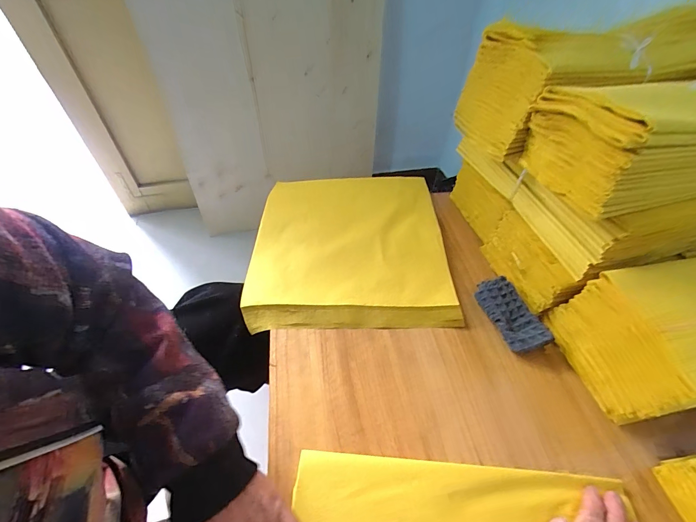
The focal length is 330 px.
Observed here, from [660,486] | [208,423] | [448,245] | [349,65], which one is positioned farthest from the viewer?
[349,65]

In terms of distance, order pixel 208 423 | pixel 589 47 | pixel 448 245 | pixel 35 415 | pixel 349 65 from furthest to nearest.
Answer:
pixel 349 65 > pixel 448 245 > pixel 589 47 > pixel 208 423 > pixel 35 415

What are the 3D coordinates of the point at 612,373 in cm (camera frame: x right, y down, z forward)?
(28.4, 12.0, 35.5)

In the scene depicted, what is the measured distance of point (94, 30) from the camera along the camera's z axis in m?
0.745

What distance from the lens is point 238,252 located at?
1194mm

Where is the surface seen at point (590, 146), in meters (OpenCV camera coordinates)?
(0.240, -0.114, 0.328)

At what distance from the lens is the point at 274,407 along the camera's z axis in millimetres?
373

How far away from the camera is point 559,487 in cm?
32.3

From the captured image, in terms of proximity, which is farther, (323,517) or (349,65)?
(349,65)

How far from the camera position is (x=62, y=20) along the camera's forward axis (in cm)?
76.3

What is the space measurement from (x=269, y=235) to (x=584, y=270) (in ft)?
1.425

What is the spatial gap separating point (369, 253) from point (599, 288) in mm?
289

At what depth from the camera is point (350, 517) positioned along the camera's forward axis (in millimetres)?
303

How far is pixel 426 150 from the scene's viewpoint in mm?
1232

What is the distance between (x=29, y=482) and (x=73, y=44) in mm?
1033

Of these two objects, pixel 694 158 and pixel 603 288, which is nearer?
pixel 694 158

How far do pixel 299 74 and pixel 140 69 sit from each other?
397 millimetres

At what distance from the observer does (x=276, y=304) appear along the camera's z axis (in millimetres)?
445

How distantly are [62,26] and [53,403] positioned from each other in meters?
0.983

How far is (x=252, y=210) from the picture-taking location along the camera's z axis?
1135 millimetres

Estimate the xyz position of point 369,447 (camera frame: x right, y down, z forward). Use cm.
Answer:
(2.3, 19.8, 35.1)

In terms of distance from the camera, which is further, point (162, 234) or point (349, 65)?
point (162, 234)

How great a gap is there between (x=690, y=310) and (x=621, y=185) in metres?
0.136
